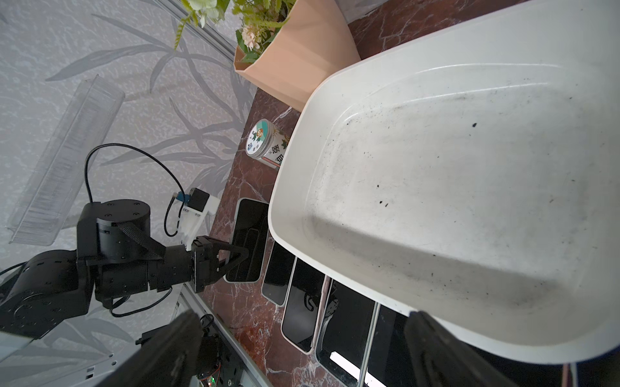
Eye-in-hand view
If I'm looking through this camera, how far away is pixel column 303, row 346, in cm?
Depth: 33.0 cm.
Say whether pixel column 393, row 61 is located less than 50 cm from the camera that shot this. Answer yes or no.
yes
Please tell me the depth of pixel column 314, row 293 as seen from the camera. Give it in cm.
I'd estimate 34.3 cm.
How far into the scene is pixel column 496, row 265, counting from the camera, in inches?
It's 8.3 in away.
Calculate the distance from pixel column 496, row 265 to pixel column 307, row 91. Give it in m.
Around 0.346 m.
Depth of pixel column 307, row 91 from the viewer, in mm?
The camera is 387 mm from pixel column 307, row 91.
